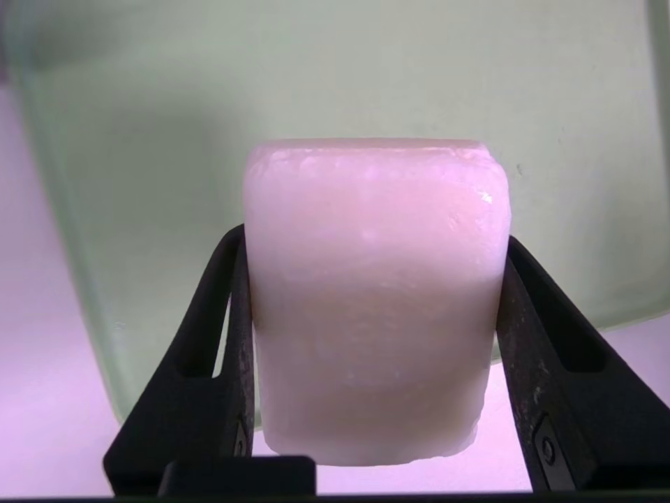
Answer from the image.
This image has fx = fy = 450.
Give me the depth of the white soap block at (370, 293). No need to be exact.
Approx. 11 centimetres.

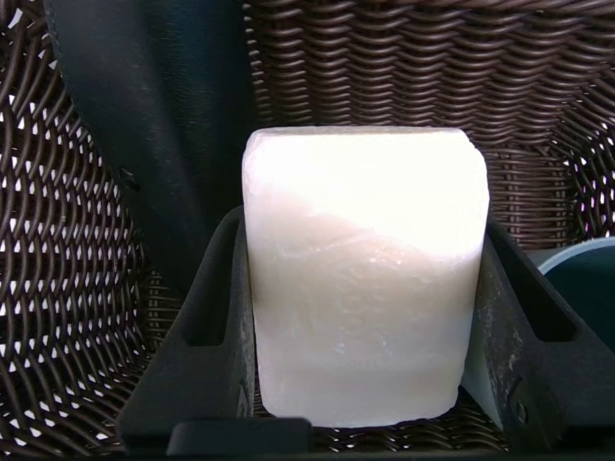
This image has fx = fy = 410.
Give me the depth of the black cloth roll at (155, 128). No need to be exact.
Approx. 13 centimetres.

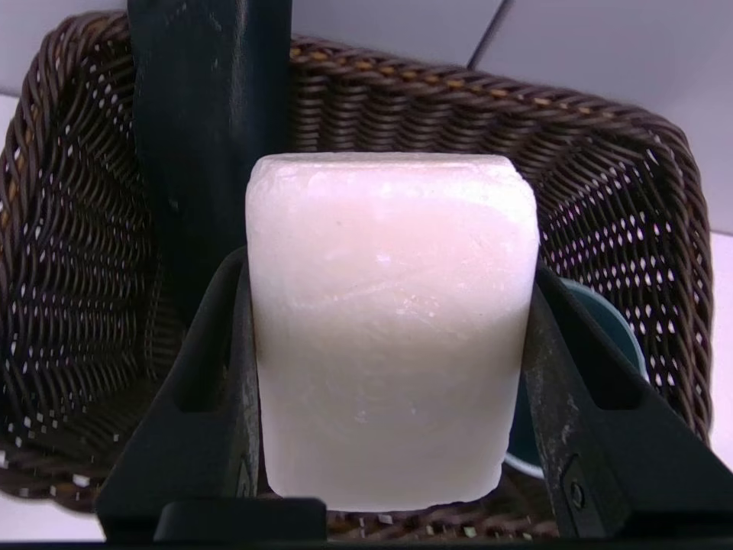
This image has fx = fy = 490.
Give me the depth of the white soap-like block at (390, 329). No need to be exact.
Approx. 11 centimetres.

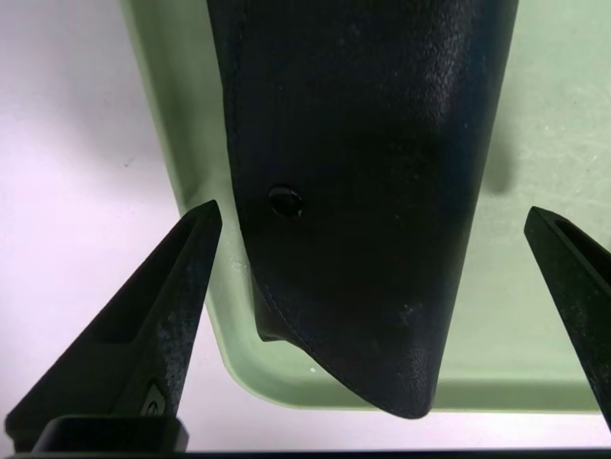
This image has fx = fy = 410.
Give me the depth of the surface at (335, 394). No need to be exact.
Approx. 19 centimetres.

